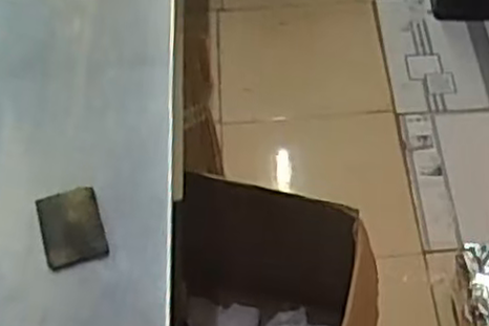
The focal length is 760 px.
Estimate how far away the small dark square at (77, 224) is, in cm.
64.4
